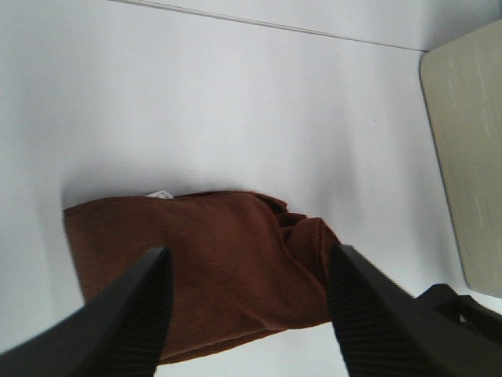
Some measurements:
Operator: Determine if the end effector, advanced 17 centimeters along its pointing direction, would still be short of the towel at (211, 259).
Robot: No.
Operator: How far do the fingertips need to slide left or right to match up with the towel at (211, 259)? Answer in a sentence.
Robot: The lateral offset of the towel at (211, 259) from the gripper fingertips is 0.025 meters left.
